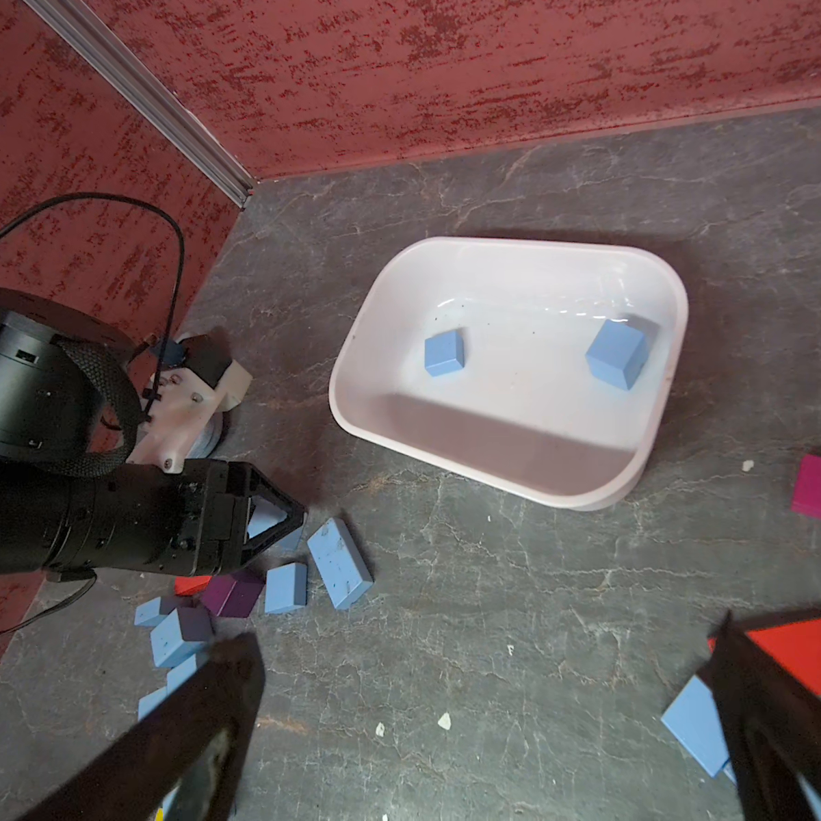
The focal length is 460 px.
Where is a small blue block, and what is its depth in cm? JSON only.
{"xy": [618, 352], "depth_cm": 30.9}
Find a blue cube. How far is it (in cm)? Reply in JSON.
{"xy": [445, 349], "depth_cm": 38.8}
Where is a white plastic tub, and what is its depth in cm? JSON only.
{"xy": [518, 420], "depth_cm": 35.2}
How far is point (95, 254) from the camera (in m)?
0.584
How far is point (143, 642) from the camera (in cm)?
41.9
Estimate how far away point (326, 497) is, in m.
0.400
